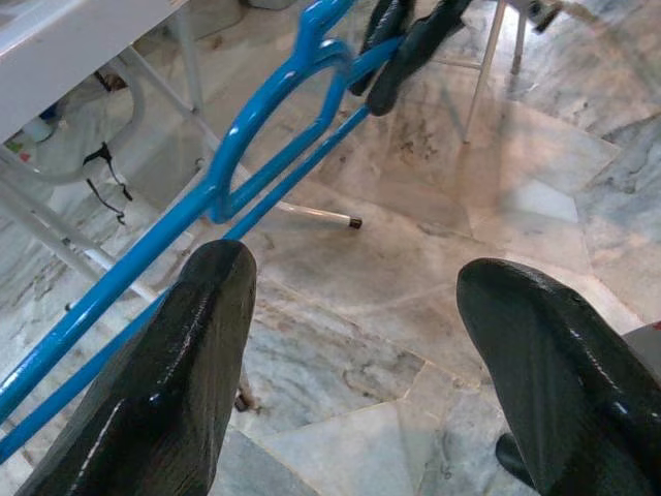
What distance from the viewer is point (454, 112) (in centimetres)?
125.2

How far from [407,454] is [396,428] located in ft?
0.158

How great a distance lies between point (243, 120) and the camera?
13.2 centimetres

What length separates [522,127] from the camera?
1.167 metres

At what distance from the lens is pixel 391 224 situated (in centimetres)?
106.6

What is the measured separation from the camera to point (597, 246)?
0.931 metres

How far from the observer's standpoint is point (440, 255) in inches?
39.02

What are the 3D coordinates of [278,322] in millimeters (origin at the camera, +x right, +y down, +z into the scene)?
(-138, 173, 970)

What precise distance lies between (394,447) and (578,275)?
530 millimetres

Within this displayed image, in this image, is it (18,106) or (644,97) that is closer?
(18,106)

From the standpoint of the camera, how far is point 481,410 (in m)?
0.793

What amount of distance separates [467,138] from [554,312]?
1194mm

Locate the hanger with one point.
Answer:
(229, 151)

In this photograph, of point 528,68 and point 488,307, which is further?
point 528,68

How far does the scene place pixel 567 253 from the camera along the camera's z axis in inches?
36.80

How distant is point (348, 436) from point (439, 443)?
169 mm

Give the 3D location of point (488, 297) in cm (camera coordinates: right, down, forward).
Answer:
(3.3, 1.1, 9.4)

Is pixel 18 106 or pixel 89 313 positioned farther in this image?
pixel 18 106
